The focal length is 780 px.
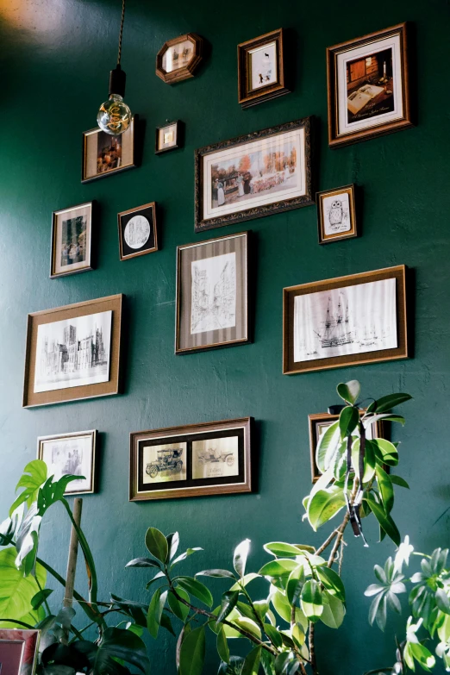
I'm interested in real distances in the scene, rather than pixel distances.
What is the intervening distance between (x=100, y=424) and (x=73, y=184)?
120 cm

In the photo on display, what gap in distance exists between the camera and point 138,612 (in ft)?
8.70

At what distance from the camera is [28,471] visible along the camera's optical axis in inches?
115

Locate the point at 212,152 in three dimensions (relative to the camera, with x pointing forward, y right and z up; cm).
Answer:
(332, -5, 79)

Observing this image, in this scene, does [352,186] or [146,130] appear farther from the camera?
[146,130]

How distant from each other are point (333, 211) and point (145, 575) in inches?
63.2

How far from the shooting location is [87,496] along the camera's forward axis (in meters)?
3.35

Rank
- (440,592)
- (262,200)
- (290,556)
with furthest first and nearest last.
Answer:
(262,200) > (290,556) > (440,592)

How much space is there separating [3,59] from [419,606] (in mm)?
3518

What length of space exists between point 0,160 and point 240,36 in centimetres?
149

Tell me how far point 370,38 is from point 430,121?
0.43 meters

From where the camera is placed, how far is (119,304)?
3.41 m

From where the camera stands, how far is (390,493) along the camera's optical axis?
7.28ft

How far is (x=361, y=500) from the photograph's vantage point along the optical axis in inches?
85.6

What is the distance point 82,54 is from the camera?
3926mm

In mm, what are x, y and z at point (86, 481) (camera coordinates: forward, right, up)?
(3344, -594, -618)

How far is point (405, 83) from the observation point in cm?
288

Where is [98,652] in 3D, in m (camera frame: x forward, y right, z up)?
(2.40, -0.39, -0.97)

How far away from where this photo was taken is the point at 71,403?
3.50 metres

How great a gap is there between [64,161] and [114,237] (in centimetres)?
57

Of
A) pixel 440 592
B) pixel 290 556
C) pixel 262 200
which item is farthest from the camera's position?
pixel 262 200

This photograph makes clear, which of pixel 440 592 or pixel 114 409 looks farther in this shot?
pixel 114 409
